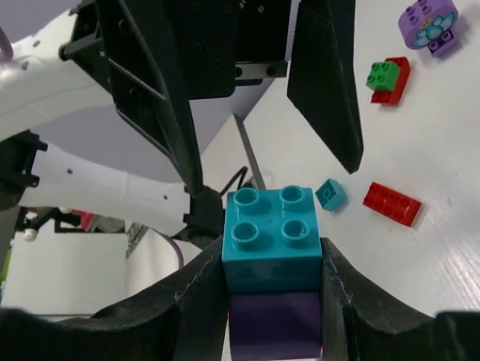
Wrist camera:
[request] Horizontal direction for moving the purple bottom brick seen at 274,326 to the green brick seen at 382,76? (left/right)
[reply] right
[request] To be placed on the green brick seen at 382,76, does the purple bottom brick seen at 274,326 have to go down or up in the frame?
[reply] up
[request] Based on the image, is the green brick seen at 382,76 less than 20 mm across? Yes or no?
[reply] No.
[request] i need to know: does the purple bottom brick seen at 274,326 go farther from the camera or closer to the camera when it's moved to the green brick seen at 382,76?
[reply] farther
